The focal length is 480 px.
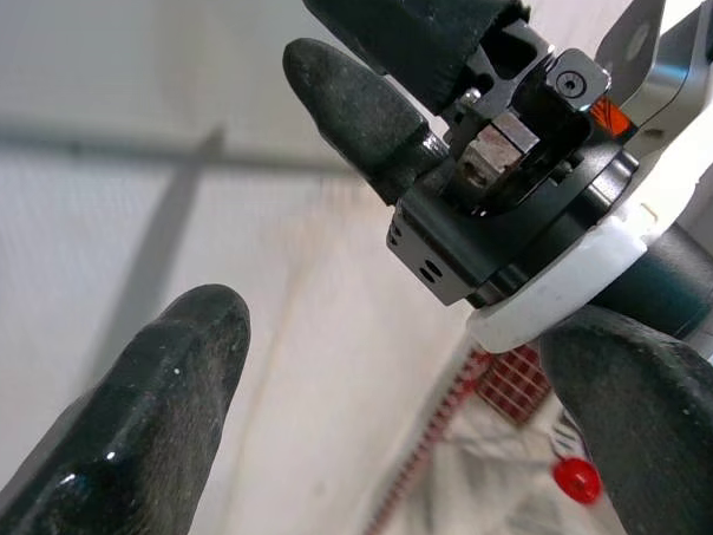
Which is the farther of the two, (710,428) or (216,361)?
(216,361)

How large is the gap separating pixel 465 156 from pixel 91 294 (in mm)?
134

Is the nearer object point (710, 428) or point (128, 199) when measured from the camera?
point (710, 428)

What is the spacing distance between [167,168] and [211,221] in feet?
0.101

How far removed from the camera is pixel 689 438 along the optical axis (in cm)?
6.2

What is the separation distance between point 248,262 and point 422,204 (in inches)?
4.53

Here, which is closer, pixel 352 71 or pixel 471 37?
pixel 471 37

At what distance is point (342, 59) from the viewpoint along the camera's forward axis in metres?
0.133

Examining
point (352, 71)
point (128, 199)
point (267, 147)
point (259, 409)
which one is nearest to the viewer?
point (352, 71)

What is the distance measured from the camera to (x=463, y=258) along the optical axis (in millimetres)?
112

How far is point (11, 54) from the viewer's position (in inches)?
4.37

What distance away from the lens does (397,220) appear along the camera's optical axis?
12.6 cm

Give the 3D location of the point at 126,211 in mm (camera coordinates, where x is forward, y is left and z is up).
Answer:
(157, 75, 18)

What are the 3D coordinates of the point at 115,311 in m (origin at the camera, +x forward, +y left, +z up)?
(0.176, 0.088, -0.016)

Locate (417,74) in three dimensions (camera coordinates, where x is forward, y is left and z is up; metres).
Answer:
(0.108, -0.014, 0.043)

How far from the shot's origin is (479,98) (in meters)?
0.103

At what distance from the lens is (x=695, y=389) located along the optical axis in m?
0.065

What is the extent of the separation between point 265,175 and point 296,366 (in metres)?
0.137

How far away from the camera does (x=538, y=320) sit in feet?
0.333

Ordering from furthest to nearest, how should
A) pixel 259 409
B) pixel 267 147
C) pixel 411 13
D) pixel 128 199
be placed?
pixel 259 409 > pixel 267 147 > pixel 128 199 > pixel 411 13

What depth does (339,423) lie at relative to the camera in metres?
0.381

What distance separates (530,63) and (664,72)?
3.8 cm

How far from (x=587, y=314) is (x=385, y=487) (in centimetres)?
63.1
